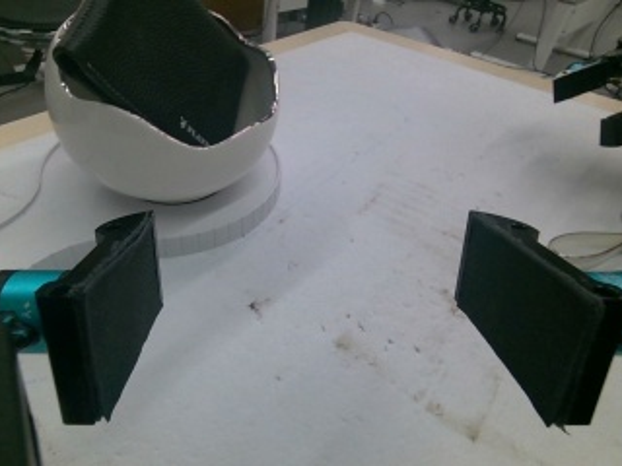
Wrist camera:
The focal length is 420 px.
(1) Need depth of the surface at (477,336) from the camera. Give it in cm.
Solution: 23.7 cm.
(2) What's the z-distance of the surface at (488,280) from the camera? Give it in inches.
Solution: 3.9 in.
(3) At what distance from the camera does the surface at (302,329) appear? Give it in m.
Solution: 0.223 m.
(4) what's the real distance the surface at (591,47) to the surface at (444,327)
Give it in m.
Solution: 3.018 m.
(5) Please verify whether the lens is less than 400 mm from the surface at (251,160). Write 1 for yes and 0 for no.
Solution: 1
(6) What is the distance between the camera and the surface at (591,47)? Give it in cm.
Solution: 257.8 cm.
